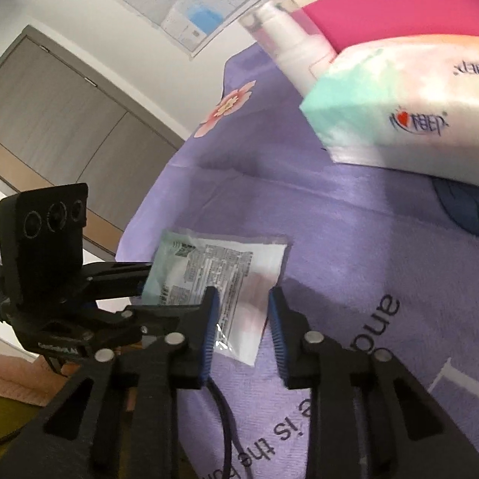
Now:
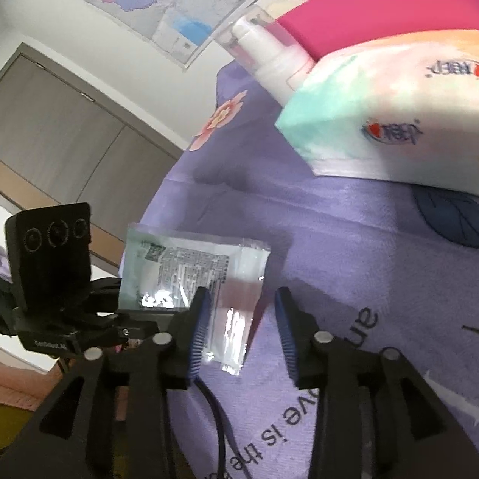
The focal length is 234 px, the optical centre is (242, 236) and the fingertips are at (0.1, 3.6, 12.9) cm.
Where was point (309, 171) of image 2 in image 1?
[327, 158]
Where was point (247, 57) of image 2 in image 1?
[270, 41]
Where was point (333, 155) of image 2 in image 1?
[356, 142]
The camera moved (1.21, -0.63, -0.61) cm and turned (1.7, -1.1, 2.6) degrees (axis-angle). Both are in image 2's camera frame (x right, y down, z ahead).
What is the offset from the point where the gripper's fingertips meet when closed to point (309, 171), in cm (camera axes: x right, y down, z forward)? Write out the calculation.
In image 1: (327, 158)
Lens distortion: too large to triangulate
Depth ≈ 15.7 cm
Right of the camera ≈ 4.7 cm
Down from the camera ≈ -4.7 cm
From the fingertips = (right, down, depth) − fingertips = (4.7, -4.7, 15.7) − (0.1, 3.6, 12.9) = (4.6, -8.3, 2.8) cm
If I closed now, would that point be between the fingertips? no
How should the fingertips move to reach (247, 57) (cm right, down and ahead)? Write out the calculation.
In image 1: (270, 41)
Lens distortion: too large to triangulate
Depth ≈ 12.8 cm
Right of the camera ≈ 0.3 cm
Down from the camera ≈ -12.6 cm
From the fingertips = (right, down, depth) − fingertips = (0.3, -12.6, 12.8) − (0.1, 3.6, 12.9) = (0.2, -16.2, -0.1) cm
If I closed now, would that point be between the fingertips? no
